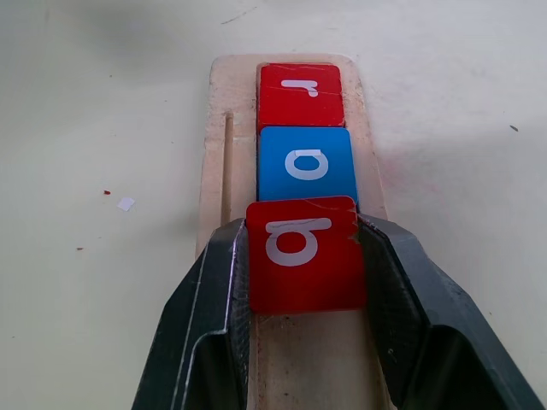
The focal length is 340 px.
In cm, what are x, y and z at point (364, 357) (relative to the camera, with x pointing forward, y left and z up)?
(8.6, -2.5, -3.9)

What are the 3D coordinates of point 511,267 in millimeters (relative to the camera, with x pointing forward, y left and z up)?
(96, -70, -18)

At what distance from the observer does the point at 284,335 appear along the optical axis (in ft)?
0.294

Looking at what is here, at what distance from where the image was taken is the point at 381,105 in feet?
0.405

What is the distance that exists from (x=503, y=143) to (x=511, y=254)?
4.3 cm

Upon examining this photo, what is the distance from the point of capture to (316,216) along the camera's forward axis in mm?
93

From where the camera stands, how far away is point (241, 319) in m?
0.071

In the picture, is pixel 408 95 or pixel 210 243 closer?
pixel 210 243

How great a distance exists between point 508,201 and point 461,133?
0.028m

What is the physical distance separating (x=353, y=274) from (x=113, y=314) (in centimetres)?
6.6

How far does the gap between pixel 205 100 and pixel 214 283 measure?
84 mm

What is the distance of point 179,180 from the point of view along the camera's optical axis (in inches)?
4.41

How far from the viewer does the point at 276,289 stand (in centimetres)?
8.5

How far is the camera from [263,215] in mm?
94

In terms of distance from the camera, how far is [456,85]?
0.129m

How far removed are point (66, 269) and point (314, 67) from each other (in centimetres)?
10.9

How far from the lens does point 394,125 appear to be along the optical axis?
11.9 cm

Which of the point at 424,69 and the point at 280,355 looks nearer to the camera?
the point at 280,355

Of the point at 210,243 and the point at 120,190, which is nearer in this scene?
the point at 210,243

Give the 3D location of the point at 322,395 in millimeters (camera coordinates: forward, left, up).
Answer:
(81, -13, -46)
